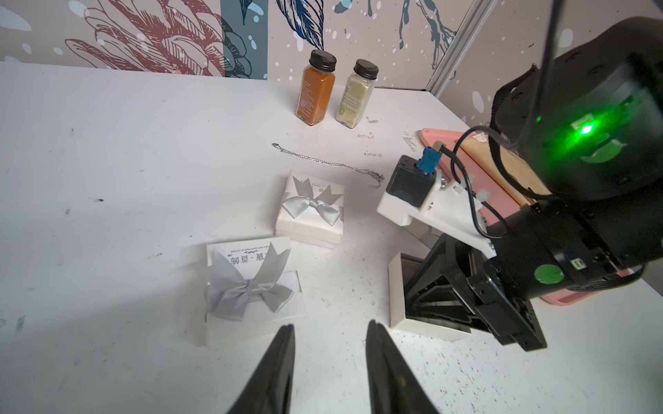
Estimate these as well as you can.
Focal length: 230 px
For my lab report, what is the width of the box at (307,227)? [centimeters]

7.1 cm

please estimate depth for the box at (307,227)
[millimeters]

251 mm

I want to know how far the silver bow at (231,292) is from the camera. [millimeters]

181 mm

